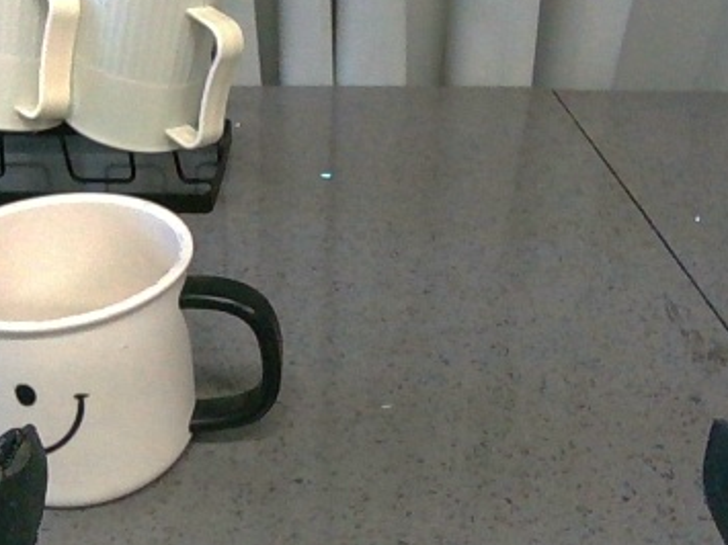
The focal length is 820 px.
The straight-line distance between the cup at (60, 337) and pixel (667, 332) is 11 inches.
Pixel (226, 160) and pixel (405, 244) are 6 inches apart.
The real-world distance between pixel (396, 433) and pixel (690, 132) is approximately 16 inches.
